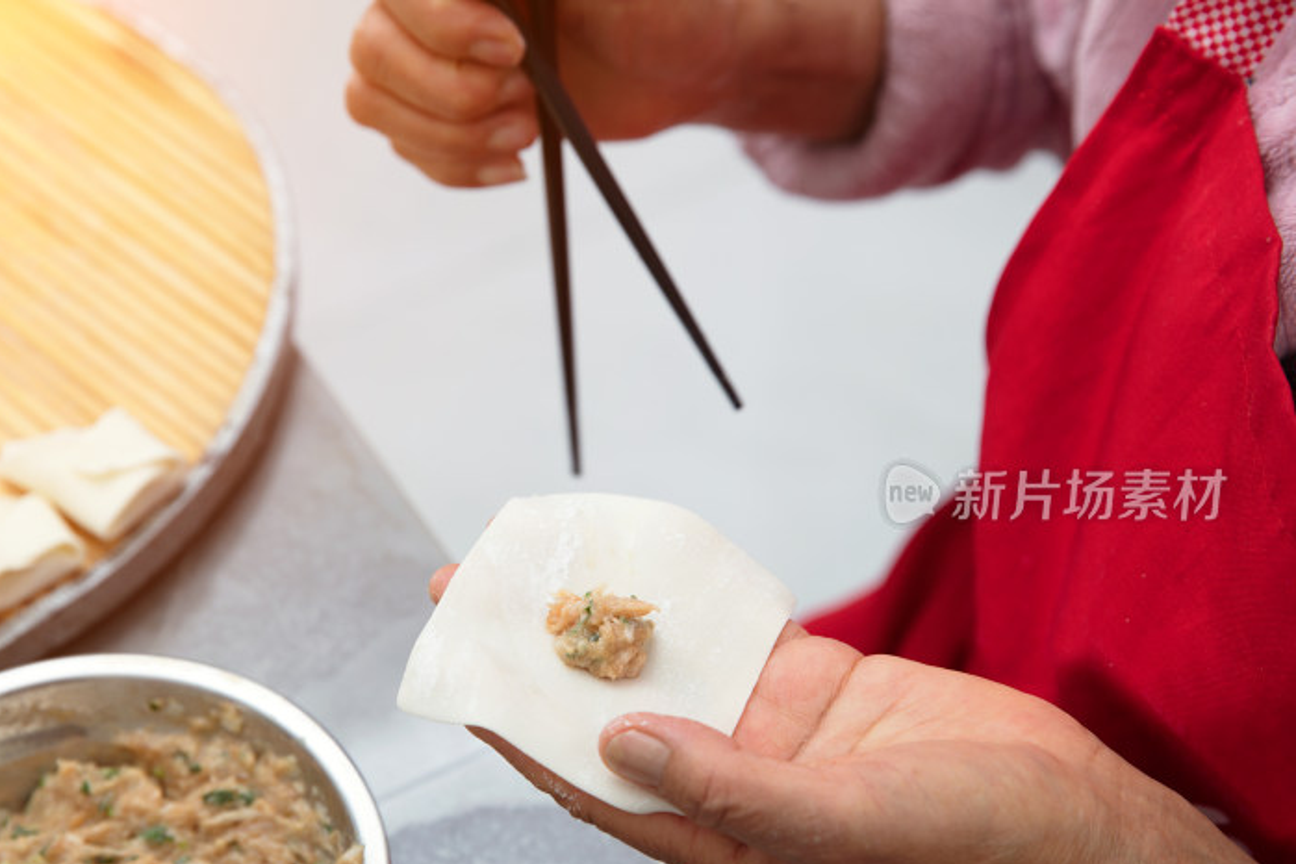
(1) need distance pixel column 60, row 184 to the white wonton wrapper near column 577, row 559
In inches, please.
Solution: ~10.7 inches
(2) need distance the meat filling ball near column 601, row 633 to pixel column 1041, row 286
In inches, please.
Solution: ~6.7 inches
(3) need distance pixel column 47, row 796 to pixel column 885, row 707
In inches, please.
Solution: ~8.9 inches
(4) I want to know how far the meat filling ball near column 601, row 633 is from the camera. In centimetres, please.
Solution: 48.3 centimetres or so.
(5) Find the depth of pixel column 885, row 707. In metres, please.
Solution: 0.481 metres.
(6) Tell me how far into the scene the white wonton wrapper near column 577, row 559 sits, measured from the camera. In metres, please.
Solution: It's 0.505 metres away.
